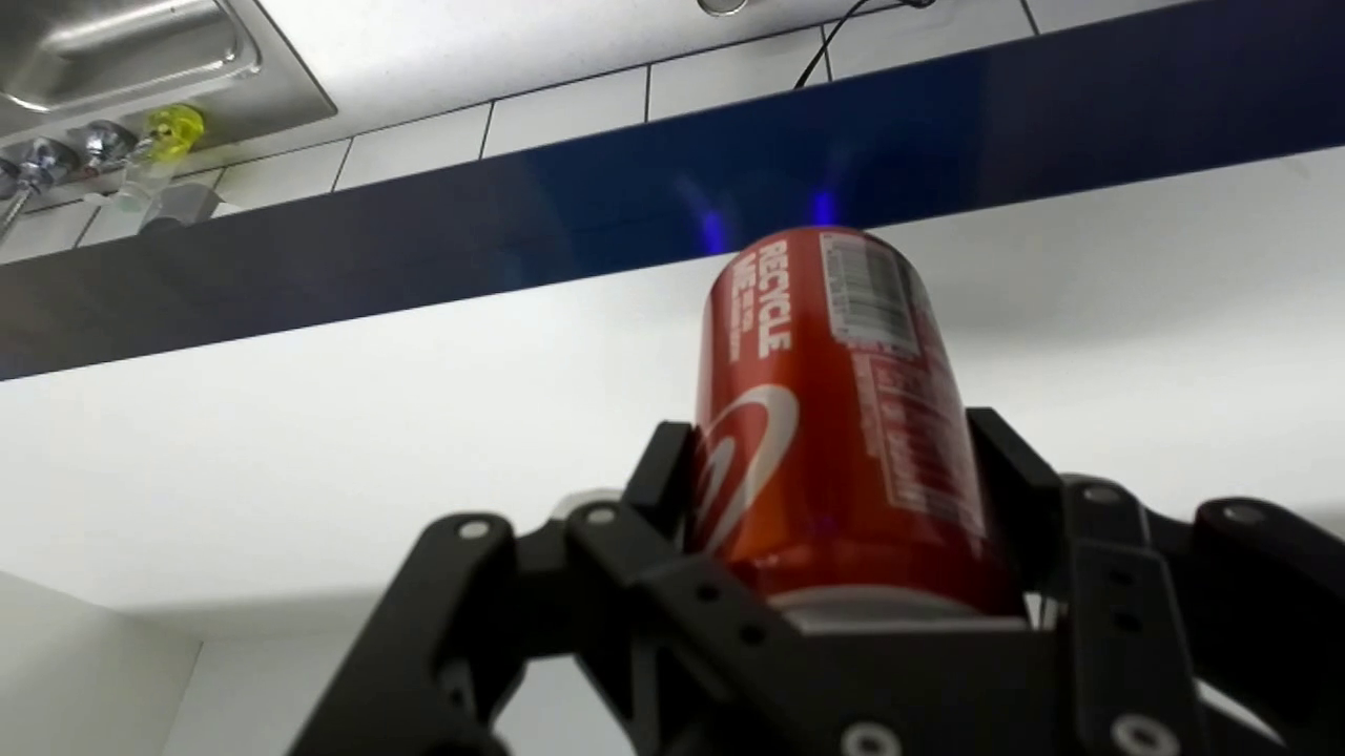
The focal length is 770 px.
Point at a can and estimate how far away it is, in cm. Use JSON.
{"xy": [837, 516], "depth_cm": 11.9}
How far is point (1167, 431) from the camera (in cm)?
30.1
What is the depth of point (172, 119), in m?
0.939
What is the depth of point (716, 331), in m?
0.169
